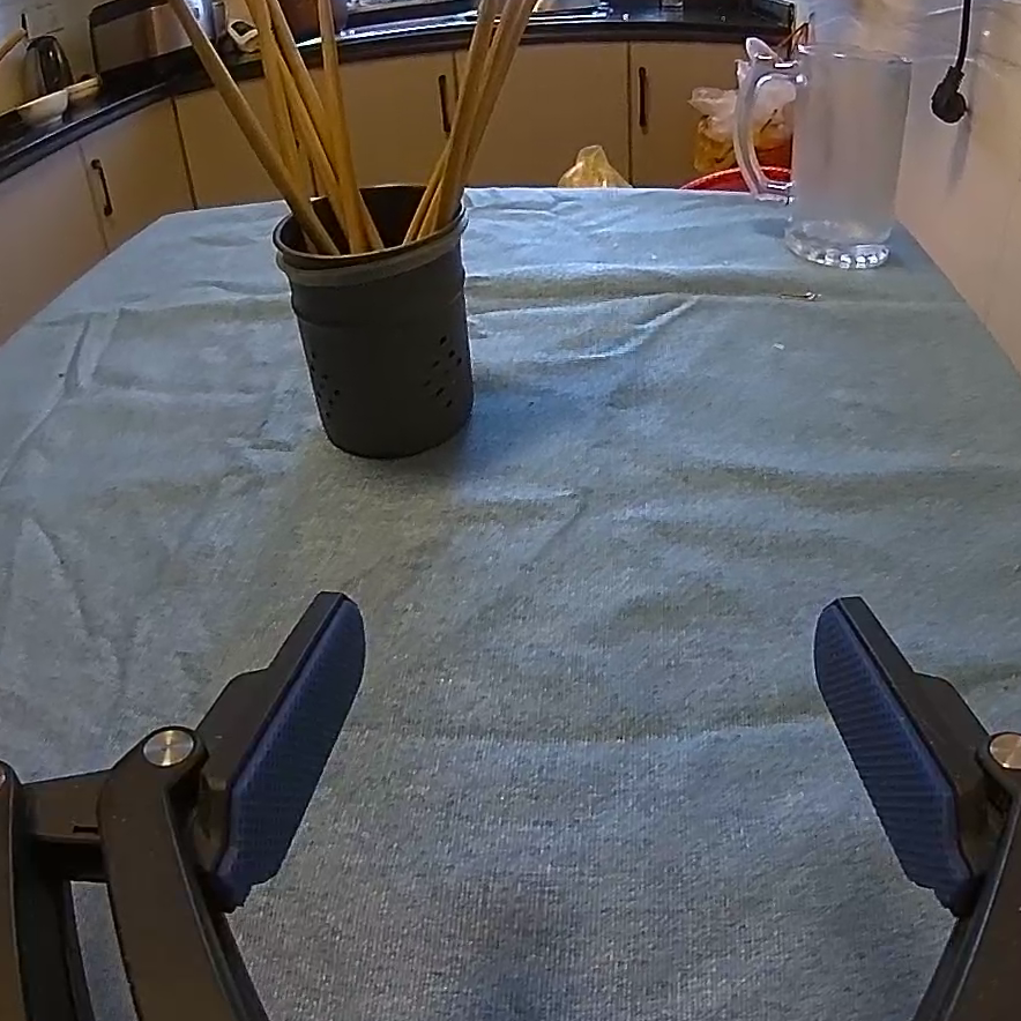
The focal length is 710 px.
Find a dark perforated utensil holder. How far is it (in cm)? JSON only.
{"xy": [385, 317], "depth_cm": 26.6}
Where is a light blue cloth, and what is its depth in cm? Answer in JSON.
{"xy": [590, 864], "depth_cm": 16.3}
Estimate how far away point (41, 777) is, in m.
0.16
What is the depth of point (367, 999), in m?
0.13
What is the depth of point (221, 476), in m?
0.30
